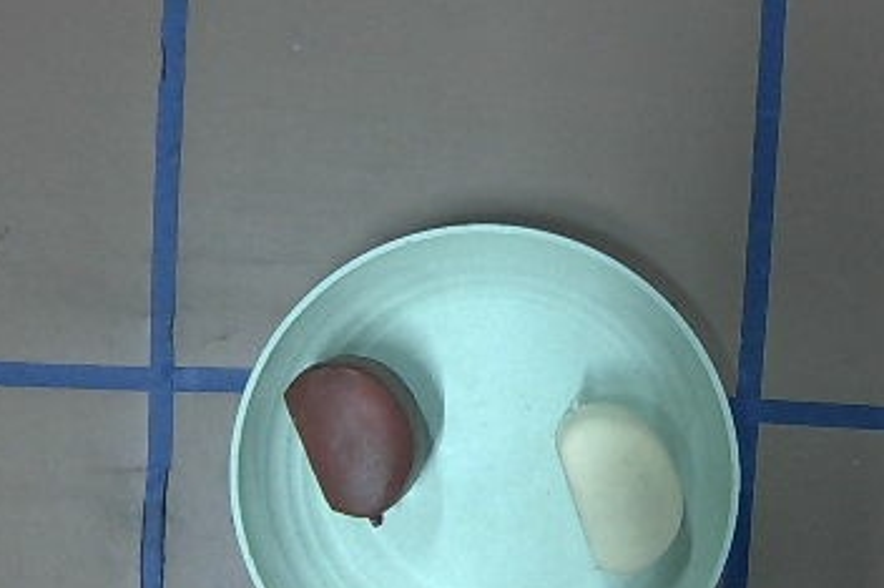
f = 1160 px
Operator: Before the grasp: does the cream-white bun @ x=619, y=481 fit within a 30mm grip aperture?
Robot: no
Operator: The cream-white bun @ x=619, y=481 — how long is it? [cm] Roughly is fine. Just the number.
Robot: 7
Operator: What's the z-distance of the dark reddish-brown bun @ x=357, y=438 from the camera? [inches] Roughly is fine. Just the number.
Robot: 17
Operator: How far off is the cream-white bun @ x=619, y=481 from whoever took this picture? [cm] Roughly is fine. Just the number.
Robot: 45
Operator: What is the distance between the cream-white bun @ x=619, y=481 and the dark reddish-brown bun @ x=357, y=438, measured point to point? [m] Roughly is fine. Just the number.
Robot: 0.10
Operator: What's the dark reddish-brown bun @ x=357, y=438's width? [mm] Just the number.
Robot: 45
